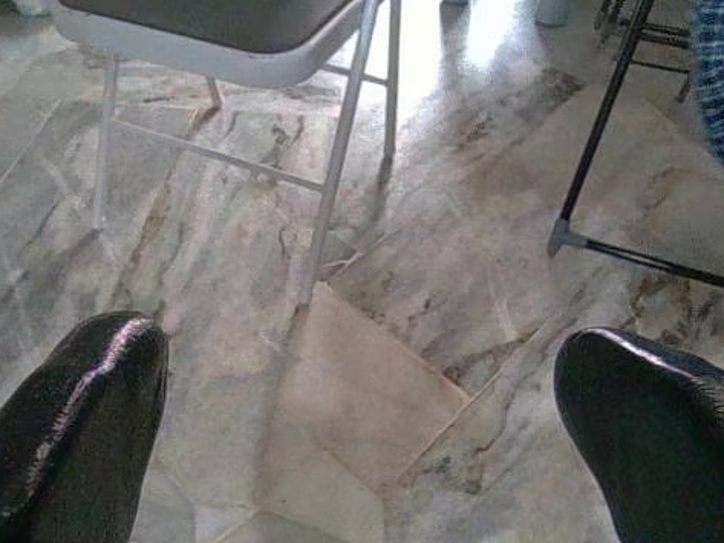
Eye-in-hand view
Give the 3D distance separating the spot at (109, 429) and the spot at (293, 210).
108.2cm.
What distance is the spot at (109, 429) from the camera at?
7.4cm.
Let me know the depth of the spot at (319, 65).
78.7cm.
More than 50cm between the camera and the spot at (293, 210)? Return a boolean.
True
